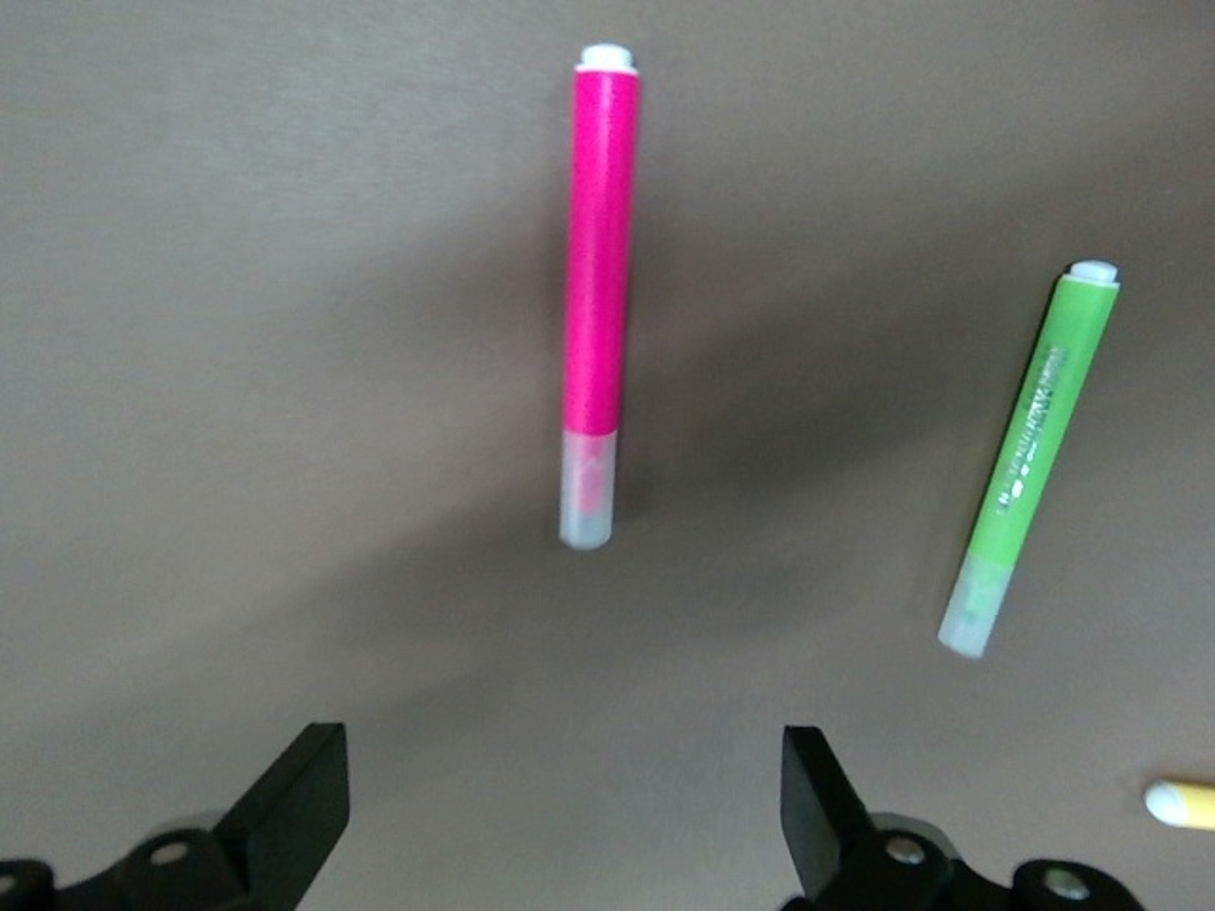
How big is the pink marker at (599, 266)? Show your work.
Physical size ≈ 13.4 cm
Endpoints: (589, 548), (608, 45)
Size in pixels = √((608 − 589)² + (548 − 45)²) = 503 px
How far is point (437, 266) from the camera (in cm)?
19.5
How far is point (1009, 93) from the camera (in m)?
0.195
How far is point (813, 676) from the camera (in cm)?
26.3
